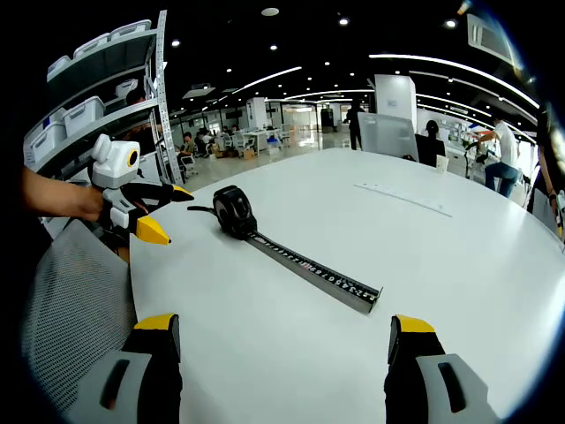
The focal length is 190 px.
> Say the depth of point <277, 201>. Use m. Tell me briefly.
It's 0.43 m away.
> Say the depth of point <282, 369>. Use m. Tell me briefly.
It's 0.13 m away.
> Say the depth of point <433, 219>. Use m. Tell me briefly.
It's 0.29 m away.
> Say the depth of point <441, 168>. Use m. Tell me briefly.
It's 0.59 m away.
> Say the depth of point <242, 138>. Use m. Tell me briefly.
It's 4.64 m away.
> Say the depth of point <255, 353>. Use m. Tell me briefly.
It's 0.15 m away.
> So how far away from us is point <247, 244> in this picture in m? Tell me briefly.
Point <247, 244> sits about 0.31 m away.
